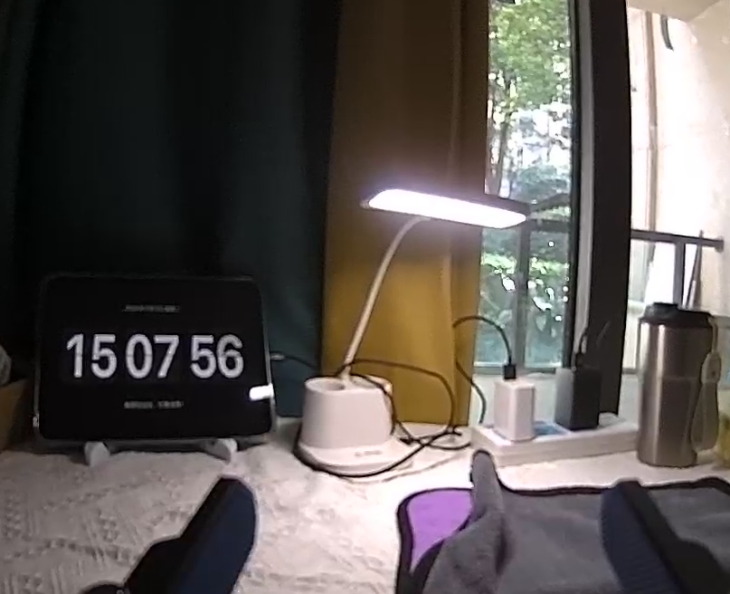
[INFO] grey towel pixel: <573, 561>
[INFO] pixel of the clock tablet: <154, 359>
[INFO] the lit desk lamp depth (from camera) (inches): 21.3
